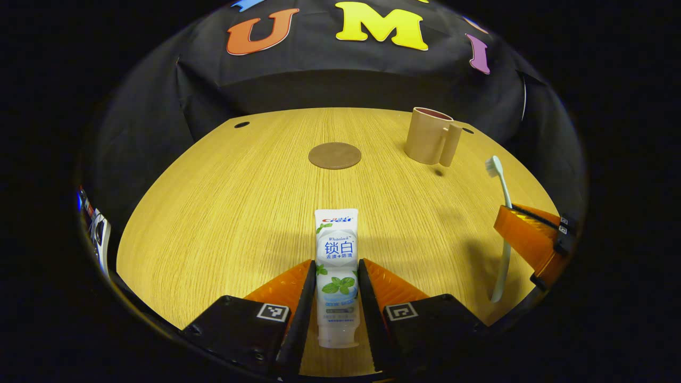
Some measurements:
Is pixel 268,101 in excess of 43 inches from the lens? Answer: no
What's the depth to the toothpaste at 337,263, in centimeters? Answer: Looks like 12.8 centimeters.
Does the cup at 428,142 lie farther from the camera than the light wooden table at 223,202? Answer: yes
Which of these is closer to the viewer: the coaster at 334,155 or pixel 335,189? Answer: That would be pixel 335,189.
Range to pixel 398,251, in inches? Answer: Somewhere near 6.0 inches.
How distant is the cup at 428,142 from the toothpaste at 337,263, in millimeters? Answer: My estimate is 239 millimeters.
